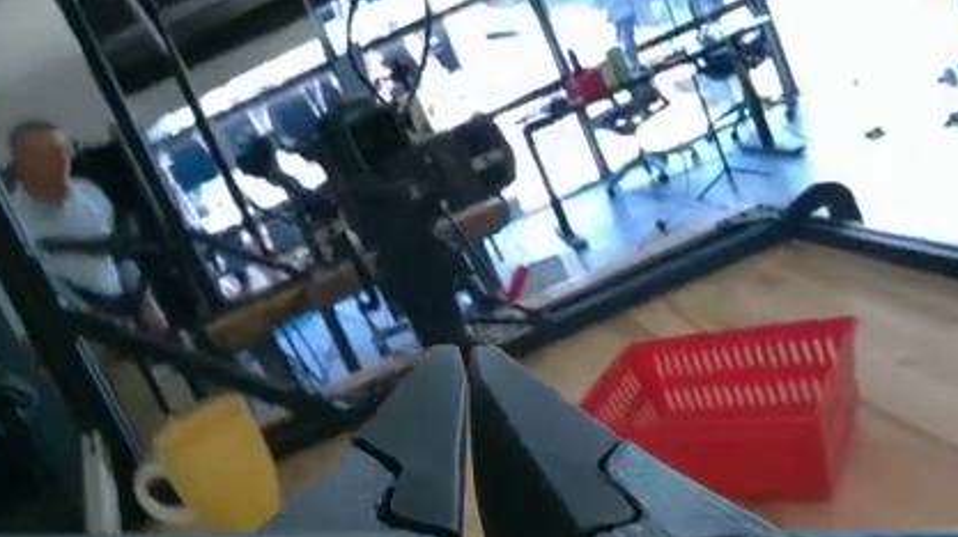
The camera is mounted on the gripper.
Query: Would the jaws have to travel up or down in the wrist-cam image to be aimed directly at the red basket at <731, 400>? Answer in a sentence.
Result: Going by the hand-eye camera, the hand must shift toward the red basket at <731, 400> down.
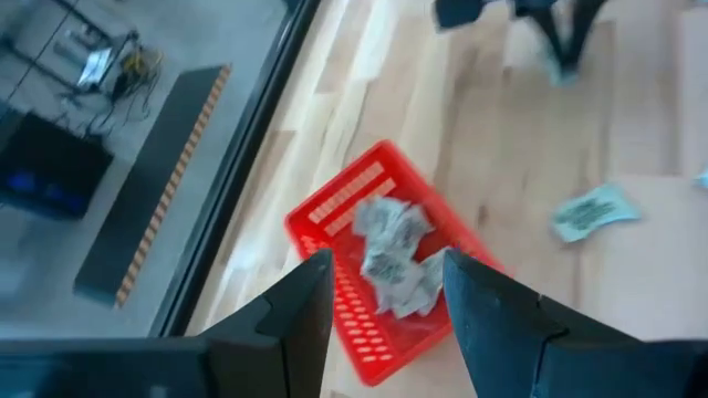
Query: Would the jaws have to travel up or down in the wrist-cam image to be aimed directly at the red basket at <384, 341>? Answer in a sentence.
Result: Going by the hand-eye camera, the hand must shift toward the red basket down.
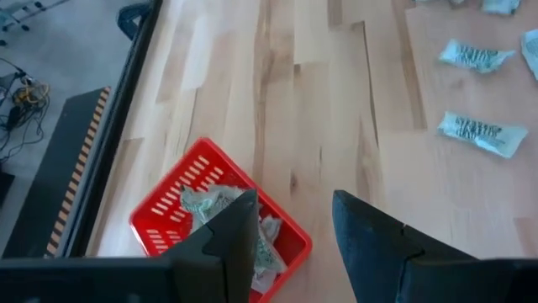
Query: Would the jaws have to travel up or down in the wrist-cam image to be aimed directly at the red basket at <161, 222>? Answer in a sentence.
Result: Going by the hand-eye camera, the hand must shift toward the red basket down.
